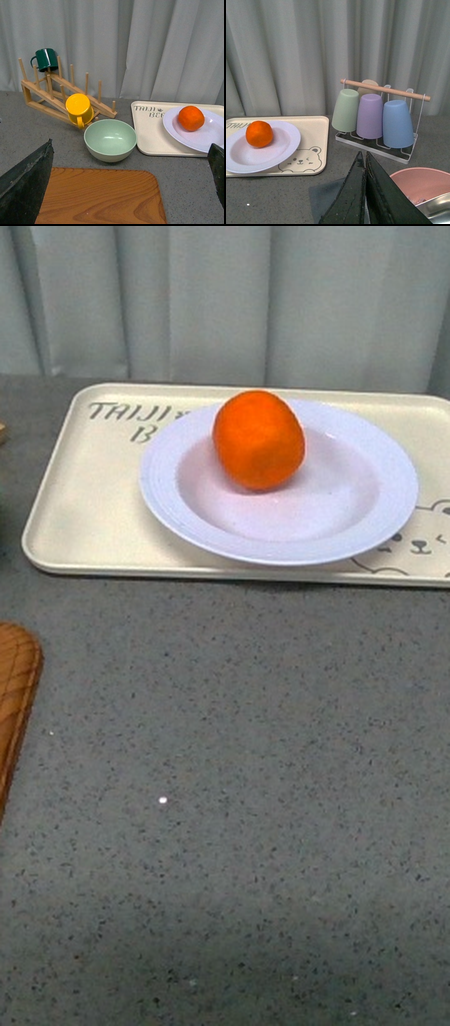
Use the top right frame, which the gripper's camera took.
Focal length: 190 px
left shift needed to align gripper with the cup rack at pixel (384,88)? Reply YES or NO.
NO
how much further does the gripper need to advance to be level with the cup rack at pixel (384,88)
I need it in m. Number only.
0.409
